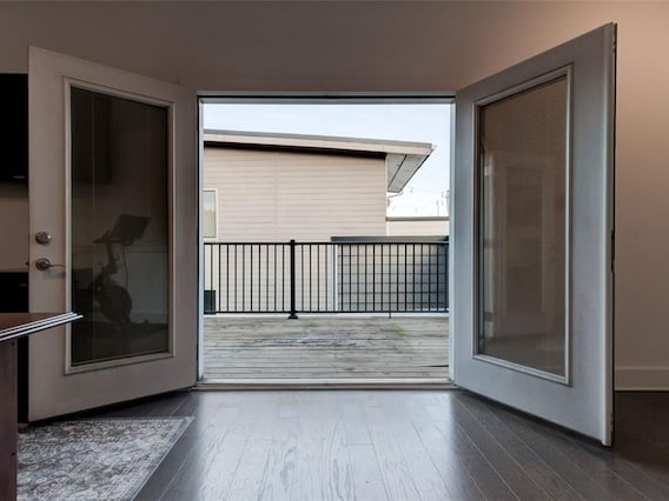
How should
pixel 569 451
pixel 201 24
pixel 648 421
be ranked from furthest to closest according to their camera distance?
pixel 201 24 → pixel 648 421 → pixel 569 451

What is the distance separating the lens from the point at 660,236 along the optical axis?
2.65 metres

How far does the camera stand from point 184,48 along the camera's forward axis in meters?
2.61

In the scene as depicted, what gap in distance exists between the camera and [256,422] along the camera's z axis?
215 cm

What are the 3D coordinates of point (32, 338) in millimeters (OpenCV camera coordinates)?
(-1495, 435, 2043)

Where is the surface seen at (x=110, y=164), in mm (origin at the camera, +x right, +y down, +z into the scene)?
(-1300, -501, 2398)

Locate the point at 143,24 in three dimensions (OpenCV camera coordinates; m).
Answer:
(-1.19, -1.41, 2.58)

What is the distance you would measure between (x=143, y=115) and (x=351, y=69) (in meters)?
1.31

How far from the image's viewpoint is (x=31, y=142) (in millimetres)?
2099

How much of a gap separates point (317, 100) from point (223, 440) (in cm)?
206

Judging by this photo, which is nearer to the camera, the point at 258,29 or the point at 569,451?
the point at 569,451

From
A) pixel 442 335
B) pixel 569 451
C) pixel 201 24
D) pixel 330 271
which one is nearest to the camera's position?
pixel 569 451

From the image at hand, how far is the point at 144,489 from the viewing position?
1528 millimetres

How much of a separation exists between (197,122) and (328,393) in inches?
75.0

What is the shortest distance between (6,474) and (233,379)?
1852 millimetres

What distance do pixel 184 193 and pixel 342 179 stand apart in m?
4.50

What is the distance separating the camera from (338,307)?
6658mm

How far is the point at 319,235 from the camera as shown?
690 cm

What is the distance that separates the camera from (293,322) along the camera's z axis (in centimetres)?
520

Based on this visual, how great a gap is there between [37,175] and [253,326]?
320 centimetres

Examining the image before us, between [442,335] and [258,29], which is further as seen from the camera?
[442,335]

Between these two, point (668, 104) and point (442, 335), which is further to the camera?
point (442, 335)

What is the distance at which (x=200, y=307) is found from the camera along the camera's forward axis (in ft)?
9.06
